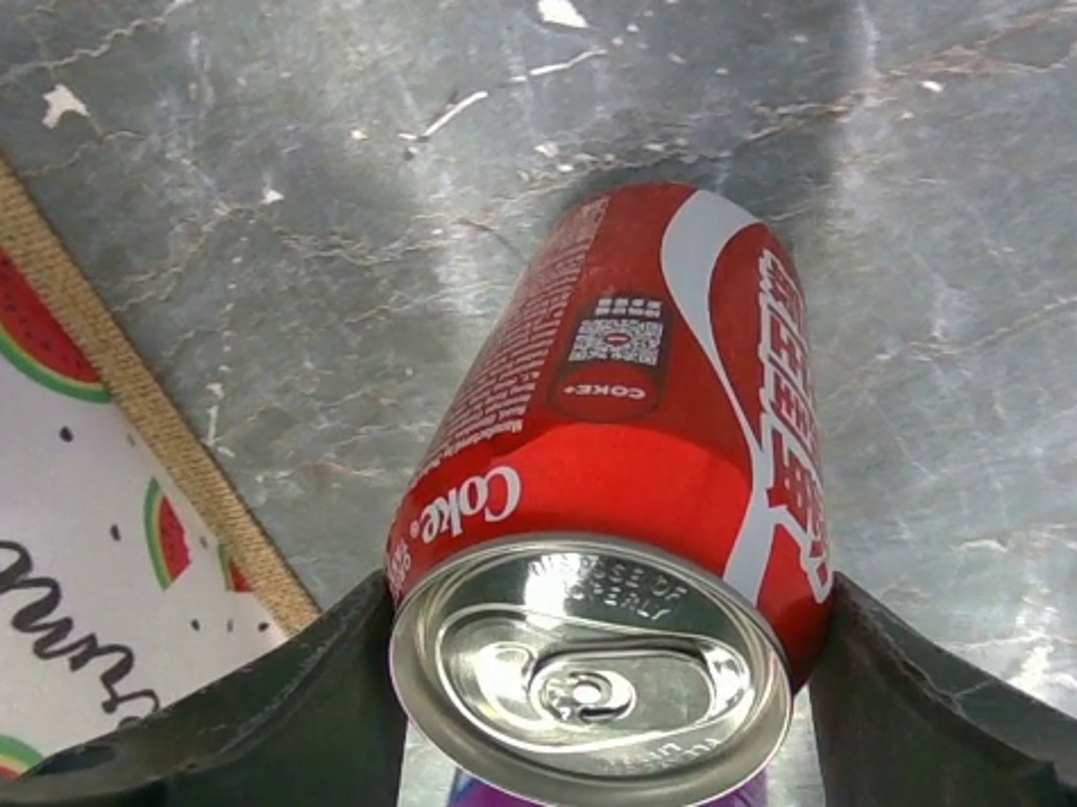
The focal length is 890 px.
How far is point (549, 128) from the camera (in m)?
0.186
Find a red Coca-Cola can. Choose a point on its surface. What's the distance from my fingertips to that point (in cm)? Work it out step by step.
Where the fingertips would meet: at (614, 601), depth ≈ 14.9 cm
Red Coca-Cola can: at (608, 565), depth ≈ 10.8 cm
Forward = object depth − fingertip depth = 10.8 − 14.9 = -4.1 cm
Right of the fingertips ≈ 0.0 cm
Down from the fingertips ≈ -0.9 cm
Total distance = √(forward² + right² + down²) = √((-4.1)² + 0.0² + (-0.9)²) = 4.2 cm
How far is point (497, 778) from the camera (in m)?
0.129
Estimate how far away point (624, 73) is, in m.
0.178
